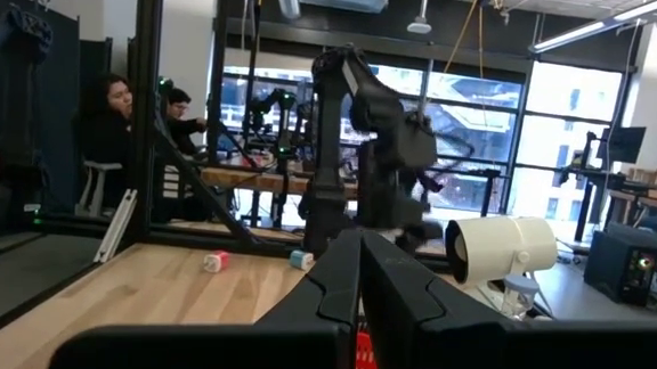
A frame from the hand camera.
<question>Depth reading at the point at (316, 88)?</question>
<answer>The z-distance from the camera to the point at (316, 88) is 743 mm.</answer>
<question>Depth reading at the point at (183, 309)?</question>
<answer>The z-distance from the camera to the point at (183, 309) is 515 mm.</answer>
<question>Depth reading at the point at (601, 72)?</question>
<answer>The z-distance from the camera to the point at (601, 72) is 4288 mm.</answer>
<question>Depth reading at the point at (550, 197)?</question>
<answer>The z-distance from the camera to the point at (550, 197) is 4354 mm.</answer>
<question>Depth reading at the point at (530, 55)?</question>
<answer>The z-distance from the camera to the point at (530, 55) is 4307 mm.</answer>
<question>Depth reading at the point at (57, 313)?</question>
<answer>The z-distance from the camera to the point at (57, 313) is 467 mm.</answer>
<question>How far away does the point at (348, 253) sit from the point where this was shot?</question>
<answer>The depth at the point at (348, 253) is 87 mm.</answer>
